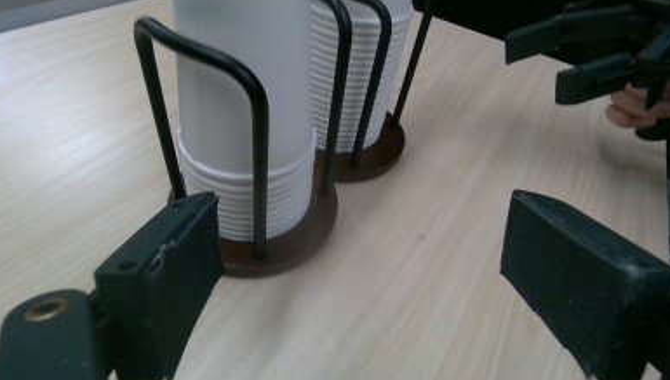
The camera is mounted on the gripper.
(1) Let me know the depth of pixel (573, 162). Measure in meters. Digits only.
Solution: 0.340
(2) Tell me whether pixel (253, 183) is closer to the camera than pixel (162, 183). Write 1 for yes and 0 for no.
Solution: 1
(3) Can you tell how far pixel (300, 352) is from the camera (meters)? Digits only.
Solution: 0.189
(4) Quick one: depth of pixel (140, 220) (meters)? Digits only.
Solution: 0.231
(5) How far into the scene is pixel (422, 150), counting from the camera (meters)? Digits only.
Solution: 0.321
